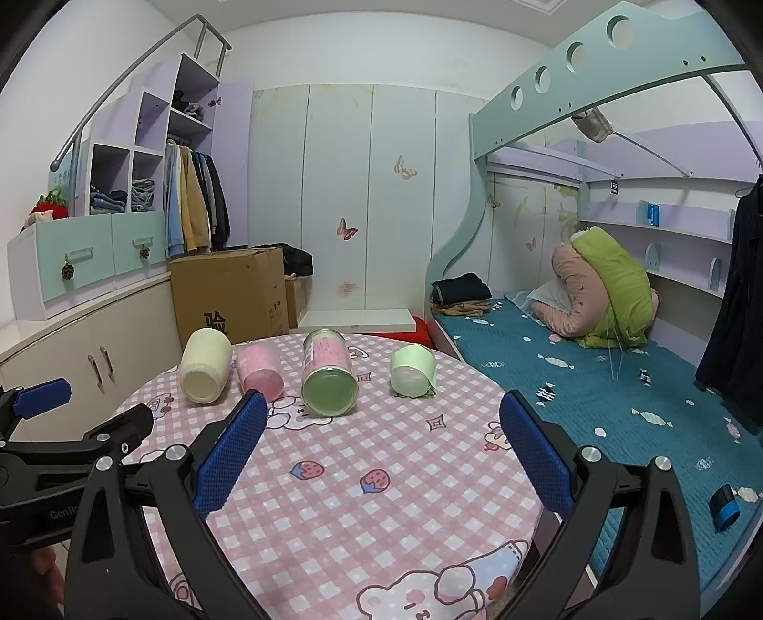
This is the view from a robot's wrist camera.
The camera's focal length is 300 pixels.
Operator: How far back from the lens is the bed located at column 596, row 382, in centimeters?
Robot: Roughly 83.8 cm.
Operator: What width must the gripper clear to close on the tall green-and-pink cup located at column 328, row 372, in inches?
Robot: Roughly 2.3 in.
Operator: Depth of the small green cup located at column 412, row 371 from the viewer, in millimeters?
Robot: Roughly 360 mm.
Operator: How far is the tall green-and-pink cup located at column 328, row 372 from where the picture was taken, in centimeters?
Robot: Roughly 31.8 cm.
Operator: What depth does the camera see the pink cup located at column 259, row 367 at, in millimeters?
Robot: Roughly 338 mm.
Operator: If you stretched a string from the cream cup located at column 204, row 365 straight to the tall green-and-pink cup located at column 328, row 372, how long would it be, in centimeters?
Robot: Roughly 16.3 cm.
